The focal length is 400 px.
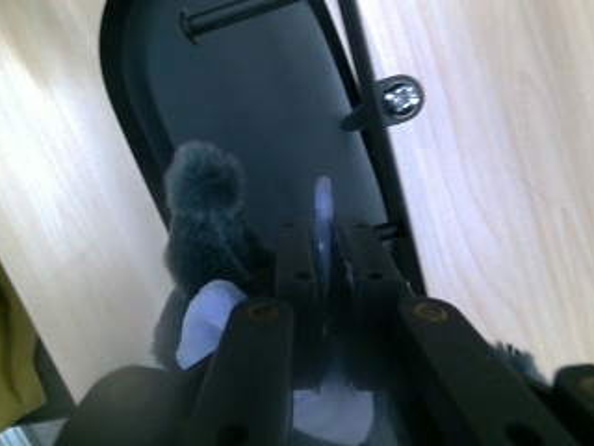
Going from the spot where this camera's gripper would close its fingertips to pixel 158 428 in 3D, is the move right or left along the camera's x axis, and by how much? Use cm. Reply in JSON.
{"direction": "left", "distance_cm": 2.3}

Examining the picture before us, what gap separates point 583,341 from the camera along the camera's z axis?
313mm

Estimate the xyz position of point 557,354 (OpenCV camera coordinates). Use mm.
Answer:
(201, 101, 315)

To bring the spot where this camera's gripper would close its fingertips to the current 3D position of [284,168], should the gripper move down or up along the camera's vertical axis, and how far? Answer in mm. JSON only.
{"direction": "up", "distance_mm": 46}

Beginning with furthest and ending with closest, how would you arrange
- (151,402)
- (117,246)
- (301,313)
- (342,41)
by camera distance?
(117,246)
(342,41)
(301,313)
(151,402)

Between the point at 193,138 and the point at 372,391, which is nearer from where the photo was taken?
the point at 372,391

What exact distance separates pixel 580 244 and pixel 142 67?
339 millimetres

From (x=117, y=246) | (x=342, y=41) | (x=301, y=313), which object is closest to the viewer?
(x=301, y=313)

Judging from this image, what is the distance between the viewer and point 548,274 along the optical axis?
0.989 feet

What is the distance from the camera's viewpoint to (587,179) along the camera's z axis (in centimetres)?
28.4

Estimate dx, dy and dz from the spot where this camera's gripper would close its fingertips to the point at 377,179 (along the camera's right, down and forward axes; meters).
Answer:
(0.052, -0.037, 0.177)

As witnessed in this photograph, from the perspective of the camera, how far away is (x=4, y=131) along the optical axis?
29.9 centimetres

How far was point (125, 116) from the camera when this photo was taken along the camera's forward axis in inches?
11.50

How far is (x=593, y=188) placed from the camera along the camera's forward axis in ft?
0.936

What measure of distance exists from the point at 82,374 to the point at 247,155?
243 millimetres

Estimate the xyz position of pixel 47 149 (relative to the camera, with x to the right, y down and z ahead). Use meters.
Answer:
(-0.191, -0.056, 0.301)

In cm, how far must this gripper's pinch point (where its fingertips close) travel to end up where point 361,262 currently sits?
3.1

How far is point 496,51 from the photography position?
0.271 metres

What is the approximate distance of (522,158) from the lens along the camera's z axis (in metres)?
0.284

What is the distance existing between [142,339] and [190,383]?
12.06 inches

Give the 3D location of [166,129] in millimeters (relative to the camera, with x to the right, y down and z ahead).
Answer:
(-96, -69, 292)

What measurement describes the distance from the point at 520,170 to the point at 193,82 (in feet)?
0.782

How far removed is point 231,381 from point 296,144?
247 millimetres

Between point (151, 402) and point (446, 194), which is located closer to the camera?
point (151, 402)

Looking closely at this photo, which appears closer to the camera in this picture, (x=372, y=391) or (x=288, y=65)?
(x=372, y=391)

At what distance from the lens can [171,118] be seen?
290mm

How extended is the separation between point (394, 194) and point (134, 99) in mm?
197
